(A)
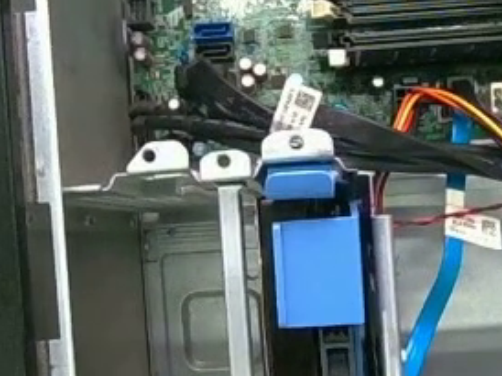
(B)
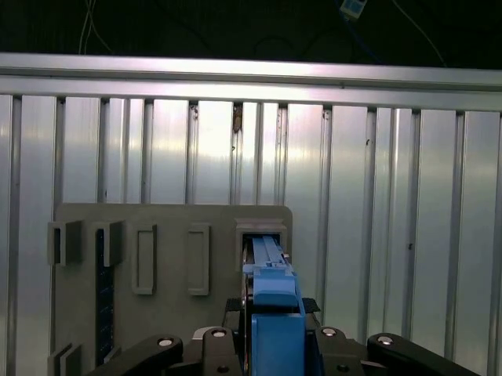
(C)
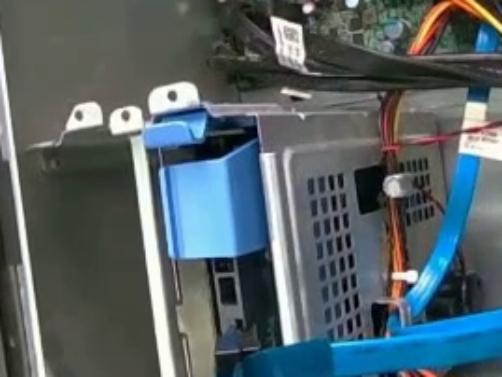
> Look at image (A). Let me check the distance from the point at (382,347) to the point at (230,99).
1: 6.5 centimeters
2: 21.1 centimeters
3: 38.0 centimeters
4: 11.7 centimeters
4: 11.7 centimeters
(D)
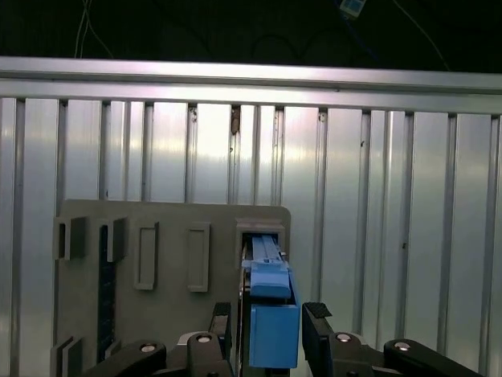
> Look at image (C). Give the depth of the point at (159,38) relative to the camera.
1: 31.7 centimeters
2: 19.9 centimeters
1: 31.7 centimeters
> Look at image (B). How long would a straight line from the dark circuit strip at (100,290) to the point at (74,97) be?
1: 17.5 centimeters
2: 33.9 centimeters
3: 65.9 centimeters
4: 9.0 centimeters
1: 17.5 centimeters
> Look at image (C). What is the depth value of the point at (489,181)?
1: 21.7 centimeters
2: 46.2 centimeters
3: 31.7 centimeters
3: 31.7 centimeters
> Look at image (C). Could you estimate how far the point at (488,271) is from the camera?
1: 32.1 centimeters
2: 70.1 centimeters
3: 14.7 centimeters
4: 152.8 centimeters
1: 32.1 centimeters
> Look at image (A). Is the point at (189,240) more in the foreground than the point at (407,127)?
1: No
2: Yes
1: No
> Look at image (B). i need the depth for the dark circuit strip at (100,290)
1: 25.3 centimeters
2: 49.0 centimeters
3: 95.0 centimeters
1: 25.3 centimeters
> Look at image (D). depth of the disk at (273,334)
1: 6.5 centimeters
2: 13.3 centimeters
2: 13.3 centimeters
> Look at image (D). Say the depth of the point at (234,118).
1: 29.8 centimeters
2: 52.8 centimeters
1: 29.8 centimeters
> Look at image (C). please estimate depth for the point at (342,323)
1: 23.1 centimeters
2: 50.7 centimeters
1: 23.1 centimeters
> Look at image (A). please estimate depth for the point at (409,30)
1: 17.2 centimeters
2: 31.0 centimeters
2: 31.0 centimeters
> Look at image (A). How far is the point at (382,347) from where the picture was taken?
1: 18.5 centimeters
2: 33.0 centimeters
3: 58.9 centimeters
1: 18.5 centimeters
